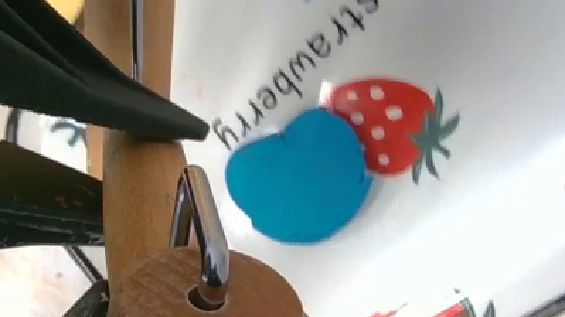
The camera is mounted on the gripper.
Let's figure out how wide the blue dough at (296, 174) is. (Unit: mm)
71 mm
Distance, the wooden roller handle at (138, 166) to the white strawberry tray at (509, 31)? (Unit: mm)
194 mm
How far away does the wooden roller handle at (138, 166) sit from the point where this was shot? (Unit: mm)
150 mm
